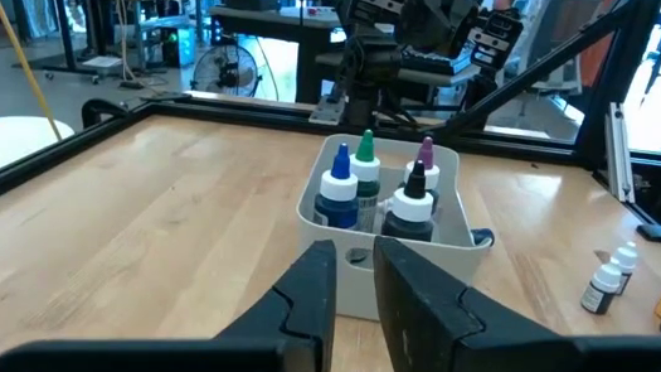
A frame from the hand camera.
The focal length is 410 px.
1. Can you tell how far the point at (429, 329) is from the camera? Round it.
0.07 metres.
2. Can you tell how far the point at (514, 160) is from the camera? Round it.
0.66 metres.
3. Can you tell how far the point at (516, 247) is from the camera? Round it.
0.43 metres.
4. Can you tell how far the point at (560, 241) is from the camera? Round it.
0.45 metres.
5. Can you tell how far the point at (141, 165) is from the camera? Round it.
0.52 metres.
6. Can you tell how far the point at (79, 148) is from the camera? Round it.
0.53 metres.
